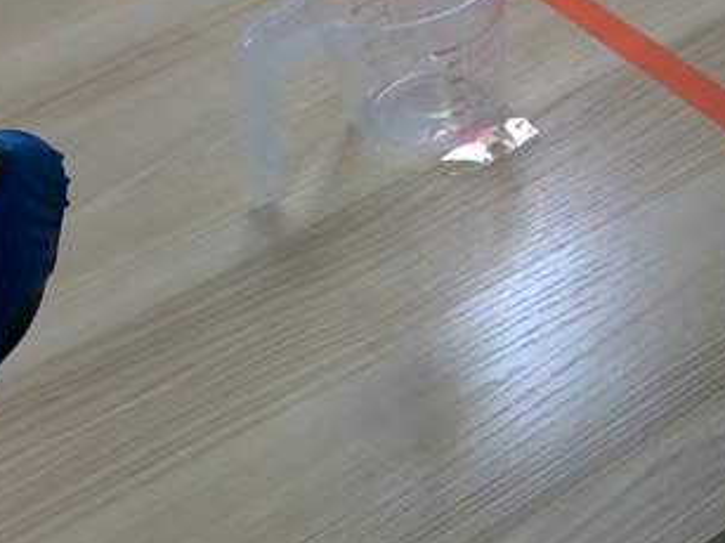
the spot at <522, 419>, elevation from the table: 0.0 inches
